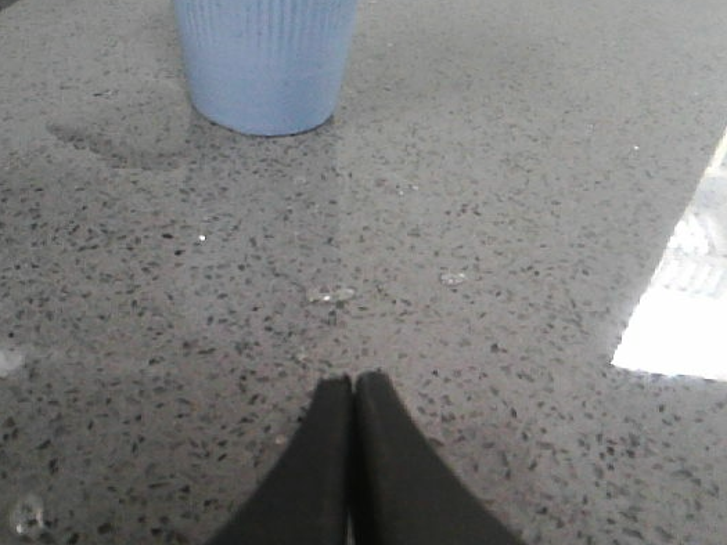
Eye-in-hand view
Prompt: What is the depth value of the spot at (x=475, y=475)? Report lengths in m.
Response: Roughly 0.152 m

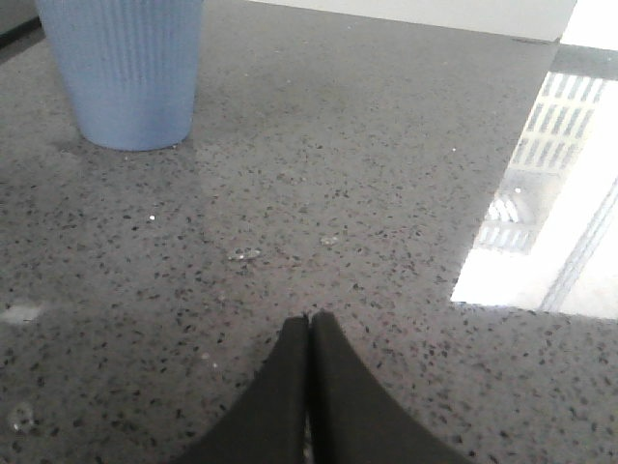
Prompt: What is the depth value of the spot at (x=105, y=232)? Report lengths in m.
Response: Roughly 0.191 m

